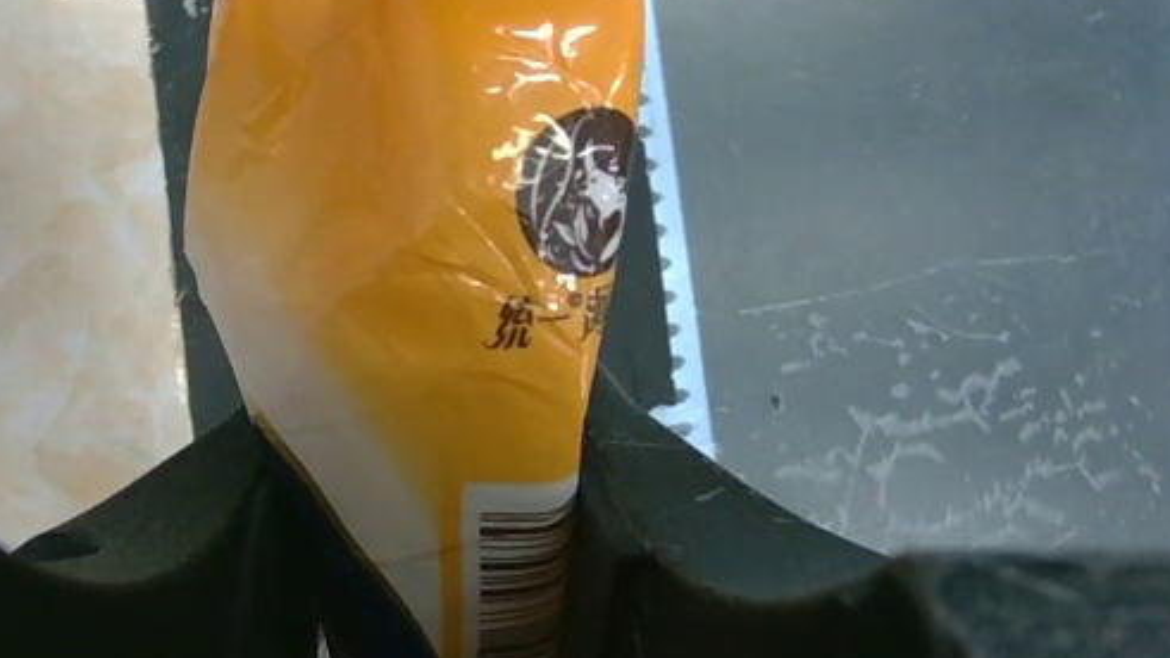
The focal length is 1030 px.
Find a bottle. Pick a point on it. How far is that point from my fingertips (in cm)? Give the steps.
Where the fingertips would meet: at (436, 349), depth ≈ 14.9 cm
Bottle: at (415, 125), depth ≈ 7.8 cm
Ahead = object depth − fingertip depth = 7.8 − 14.9 = -7.1 cm
Right of the fingertips ≈ -0.2 cm
Down from the fingertips ≈ -2.6 cm
Distance = √(ahead² + right² + down²) = √((-7.1)² + (-0.2)² + (-2.6)²) = 7.6 cm
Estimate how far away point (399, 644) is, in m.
0.09
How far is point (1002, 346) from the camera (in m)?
0.40
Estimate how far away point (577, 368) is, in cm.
8.3
